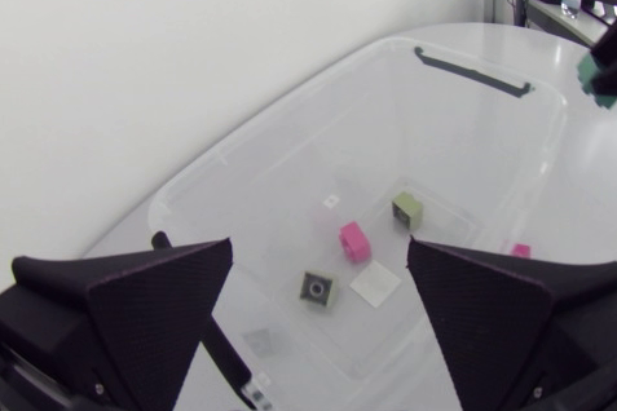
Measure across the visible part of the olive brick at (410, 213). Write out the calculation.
Real span ≈ 4.1 cm
Endpoints: (394, 197), (420, 223)
Apparent span = √((420 − 394)² + (223 − 197)²) = 37 px
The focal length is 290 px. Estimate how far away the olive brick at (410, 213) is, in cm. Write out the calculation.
Distance from the camera = focal length × real span / apparent span = 290 × 4.1 / 37 = 32.1 cm
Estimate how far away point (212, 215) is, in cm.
21.3
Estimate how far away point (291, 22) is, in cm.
52.4
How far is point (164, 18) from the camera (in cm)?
36.2
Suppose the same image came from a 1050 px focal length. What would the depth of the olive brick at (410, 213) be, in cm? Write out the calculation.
Distance from the camera = focal length × real span / apparent span = 1050 × 4.1 / 37 = 116.4 cm
